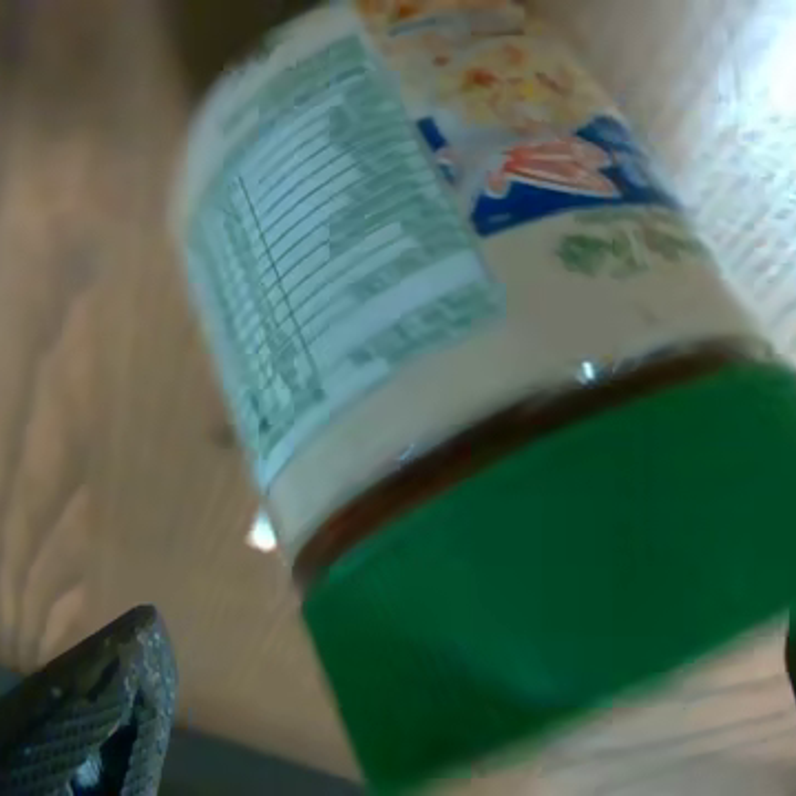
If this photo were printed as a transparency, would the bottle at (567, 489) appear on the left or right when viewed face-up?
Right

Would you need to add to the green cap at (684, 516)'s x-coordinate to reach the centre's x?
No

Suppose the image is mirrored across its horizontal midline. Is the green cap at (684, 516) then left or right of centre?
Right

